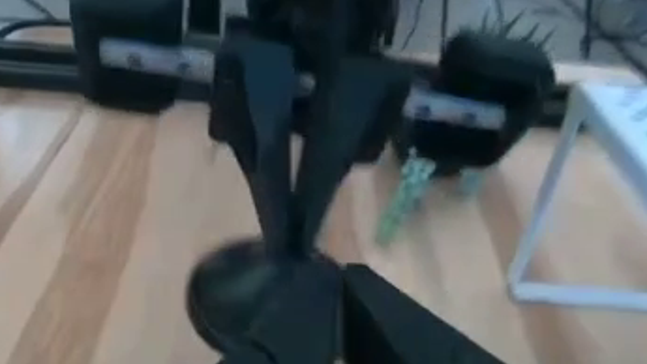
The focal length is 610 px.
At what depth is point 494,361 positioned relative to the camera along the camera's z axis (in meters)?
0.071

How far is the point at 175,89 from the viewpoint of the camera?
0.256 metres

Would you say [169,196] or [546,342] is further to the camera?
[169,196]

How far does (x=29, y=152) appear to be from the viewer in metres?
0.494

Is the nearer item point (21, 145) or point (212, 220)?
point (212, 220)

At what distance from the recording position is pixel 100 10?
229 mm

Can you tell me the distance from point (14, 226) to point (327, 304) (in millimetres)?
398

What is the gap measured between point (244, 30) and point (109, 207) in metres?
0.267

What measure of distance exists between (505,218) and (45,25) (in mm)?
539

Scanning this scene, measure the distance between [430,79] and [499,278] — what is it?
0.227 meters

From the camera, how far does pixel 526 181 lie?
539mm

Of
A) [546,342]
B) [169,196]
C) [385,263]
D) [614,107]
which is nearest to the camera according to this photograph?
[614,107]

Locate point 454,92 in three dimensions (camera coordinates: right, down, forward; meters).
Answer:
(0.052, -0.036, 0.247)

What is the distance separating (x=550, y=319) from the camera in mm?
404

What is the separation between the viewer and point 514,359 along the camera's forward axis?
1.225 ft

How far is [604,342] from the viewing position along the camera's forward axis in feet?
1.286

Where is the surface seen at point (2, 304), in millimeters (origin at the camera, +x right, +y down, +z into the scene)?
(-197, 75, 360)

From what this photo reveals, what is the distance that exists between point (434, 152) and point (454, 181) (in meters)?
0.268

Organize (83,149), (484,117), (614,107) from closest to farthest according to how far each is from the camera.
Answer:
(484,117) → (614,107) → (83,149)

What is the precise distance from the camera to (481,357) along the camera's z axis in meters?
0.072

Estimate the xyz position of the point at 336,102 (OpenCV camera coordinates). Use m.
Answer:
(0.004, -0.028, 0.217)

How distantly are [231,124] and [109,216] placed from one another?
0.820 ft

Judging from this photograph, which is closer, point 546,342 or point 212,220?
point 546,342
